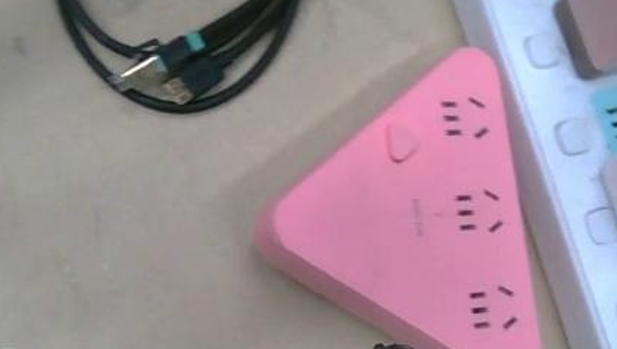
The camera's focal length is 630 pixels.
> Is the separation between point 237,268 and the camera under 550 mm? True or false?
true
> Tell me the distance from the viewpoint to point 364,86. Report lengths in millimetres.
321 mm
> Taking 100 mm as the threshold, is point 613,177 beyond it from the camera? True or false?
true
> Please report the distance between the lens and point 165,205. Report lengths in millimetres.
289 mm
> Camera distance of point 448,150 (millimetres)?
282 mm
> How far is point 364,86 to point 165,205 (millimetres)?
113 mm
